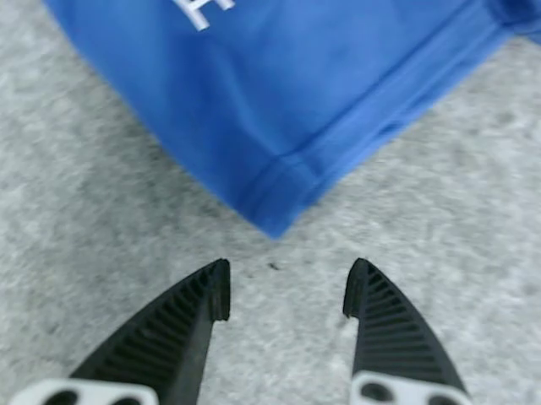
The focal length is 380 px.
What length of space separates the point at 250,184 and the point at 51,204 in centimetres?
8.1

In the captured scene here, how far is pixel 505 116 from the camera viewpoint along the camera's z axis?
165 mm

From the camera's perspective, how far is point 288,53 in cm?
16.1

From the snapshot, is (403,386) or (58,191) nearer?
(403,386)

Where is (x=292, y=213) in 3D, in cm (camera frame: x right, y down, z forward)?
(0.7, 0.4, 15.8)

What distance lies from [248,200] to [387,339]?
84 mm

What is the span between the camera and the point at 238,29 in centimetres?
16.0

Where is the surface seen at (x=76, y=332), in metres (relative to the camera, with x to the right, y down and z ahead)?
(-0.079, 0.051, 0.152)

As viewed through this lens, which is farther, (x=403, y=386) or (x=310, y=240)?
(x=310, y=240)

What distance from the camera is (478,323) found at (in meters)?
0.16

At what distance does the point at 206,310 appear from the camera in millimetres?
108

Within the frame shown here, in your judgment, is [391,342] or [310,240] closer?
[391,342]

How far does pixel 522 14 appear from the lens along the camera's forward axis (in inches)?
6.25

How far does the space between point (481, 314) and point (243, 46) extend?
0.15 m

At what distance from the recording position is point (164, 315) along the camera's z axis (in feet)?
0.32

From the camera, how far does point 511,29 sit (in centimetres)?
16.6

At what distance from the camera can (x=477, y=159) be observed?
163mm

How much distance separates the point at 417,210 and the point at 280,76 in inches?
3.17

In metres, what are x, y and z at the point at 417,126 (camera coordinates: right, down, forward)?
(0.060, -0.032, 0.163)

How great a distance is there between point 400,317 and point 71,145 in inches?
5.53

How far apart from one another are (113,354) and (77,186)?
9.5 centimetres
